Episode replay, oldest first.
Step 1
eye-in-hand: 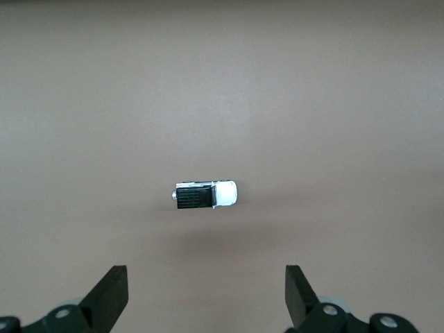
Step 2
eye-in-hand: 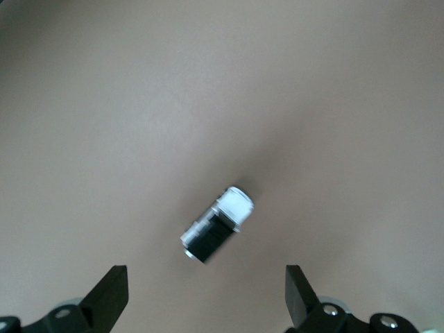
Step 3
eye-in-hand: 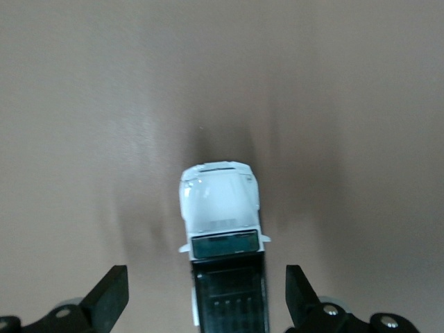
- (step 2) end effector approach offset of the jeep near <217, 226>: 9.6 inches.
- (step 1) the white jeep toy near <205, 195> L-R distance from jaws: 1.1 inches to the left.
